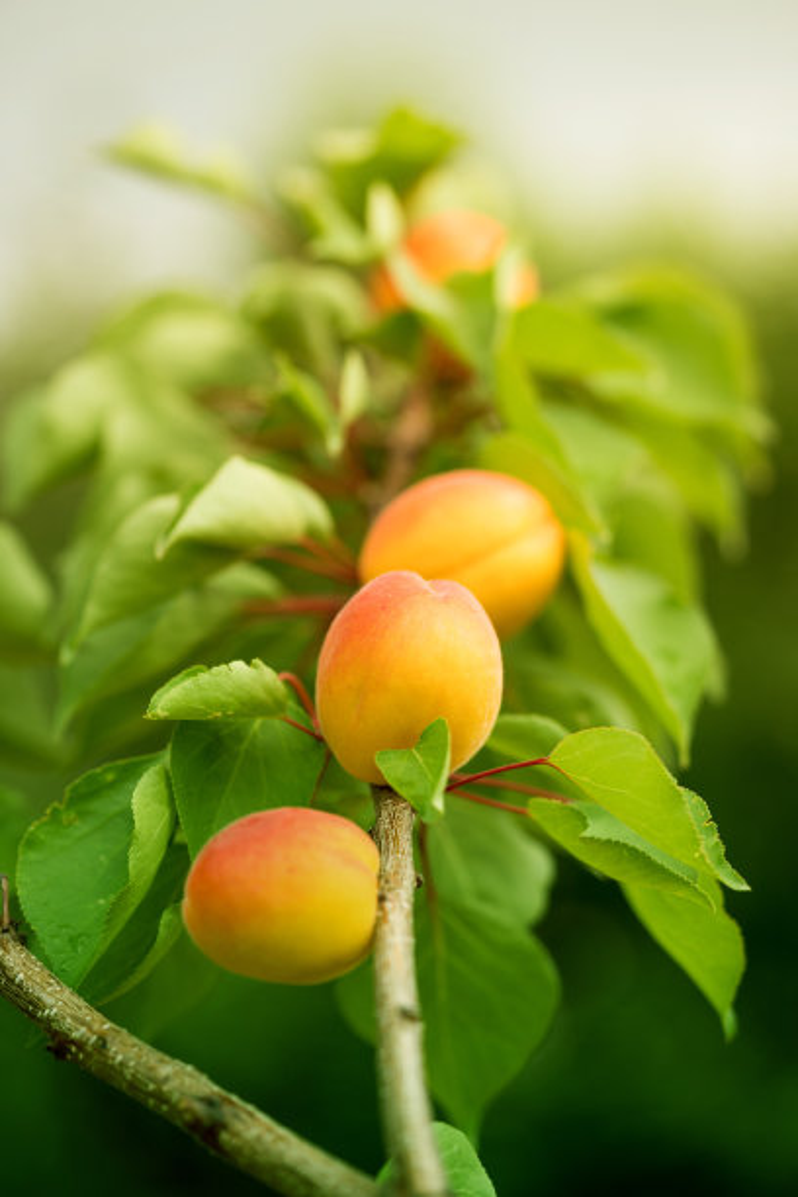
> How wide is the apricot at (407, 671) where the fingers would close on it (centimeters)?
Maybe 4.2 cm.
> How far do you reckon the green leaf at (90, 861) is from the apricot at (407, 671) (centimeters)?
It comes to 8.2 cm.
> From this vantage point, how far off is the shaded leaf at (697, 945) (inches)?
15.1 in or so.
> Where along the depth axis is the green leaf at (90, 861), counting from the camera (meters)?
It's roughly 0.358 m from the lens.
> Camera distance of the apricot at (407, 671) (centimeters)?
Roughly 34.7 cm.
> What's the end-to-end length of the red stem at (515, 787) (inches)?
About 1.1 in.
